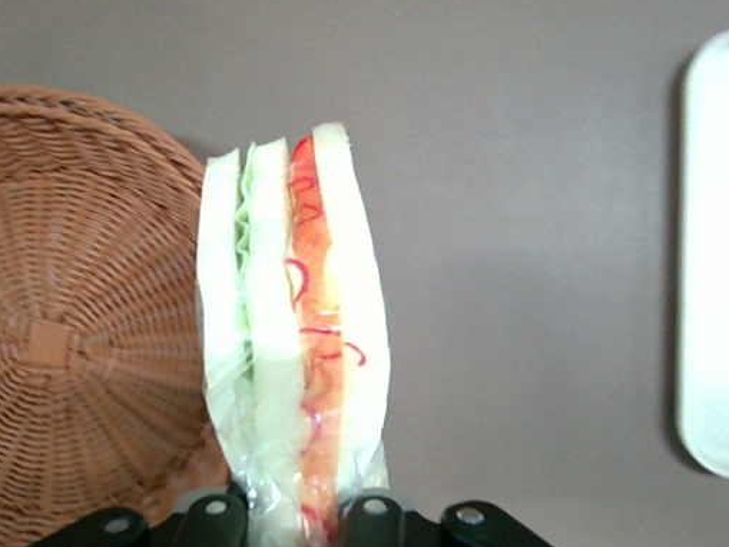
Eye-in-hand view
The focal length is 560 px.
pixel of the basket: x=25, y=338
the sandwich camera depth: 12.5 cm
